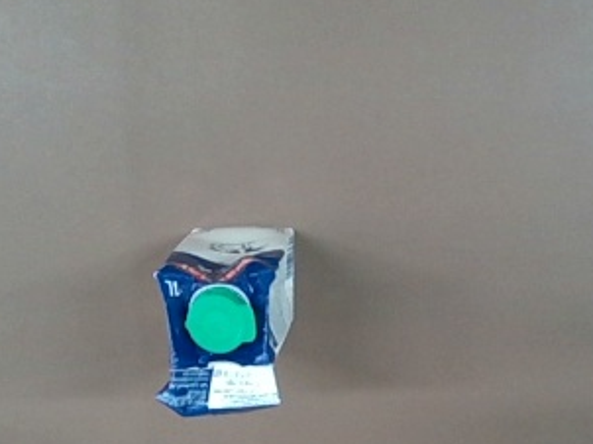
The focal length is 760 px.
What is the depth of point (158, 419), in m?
0.589
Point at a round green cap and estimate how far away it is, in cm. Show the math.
Location: (224, 321)
Opposite edges: (188, 333), (250, 303)
Span in the image = sqrt((250 - 188)^2 + (333 - 303)^2) = 69 px
Physical span ≈ 3.5 cm
Depth = focal length * physical span / span in the image = 760 * 3.5 / 69 = 38.6 cm
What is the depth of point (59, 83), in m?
0.534
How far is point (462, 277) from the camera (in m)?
0.566
